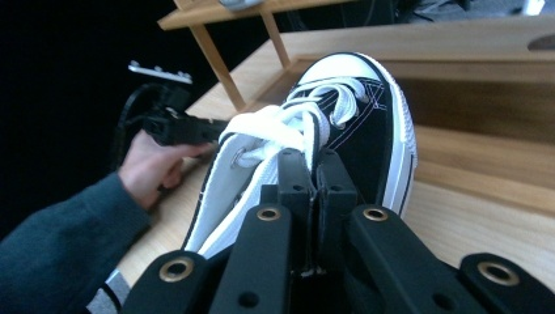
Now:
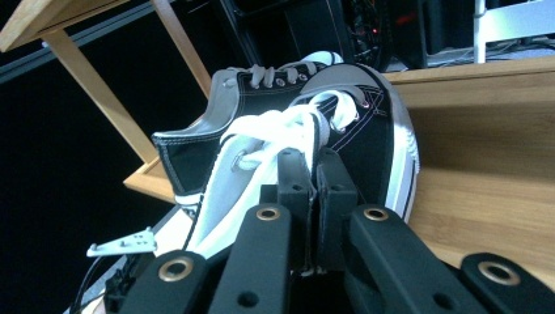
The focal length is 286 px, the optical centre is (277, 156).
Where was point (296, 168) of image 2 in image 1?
moved
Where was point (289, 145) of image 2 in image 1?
moved
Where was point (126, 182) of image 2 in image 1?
[160, 23]
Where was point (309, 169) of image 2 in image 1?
moved
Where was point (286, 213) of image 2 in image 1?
on the gripper
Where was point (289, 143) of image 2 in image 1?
moved
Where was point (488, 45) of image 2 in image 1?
out of view
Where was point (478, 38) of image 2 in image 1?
out of view
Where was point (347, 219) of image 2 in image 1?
on the gripper
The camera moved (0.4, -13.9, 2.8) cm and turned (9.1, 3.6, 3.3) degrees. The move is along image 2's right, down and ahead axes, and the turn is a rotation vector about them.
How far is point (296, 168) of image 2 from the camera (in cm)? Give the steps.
Match in image 1: it moved, so can't triangulate
Depth by eye ≈ 9.3 cm
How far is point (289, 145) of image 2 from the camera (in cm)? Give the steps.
Match in image 1: it moved, so can't triangulate
Depth by eye ≈ 11.8 cm
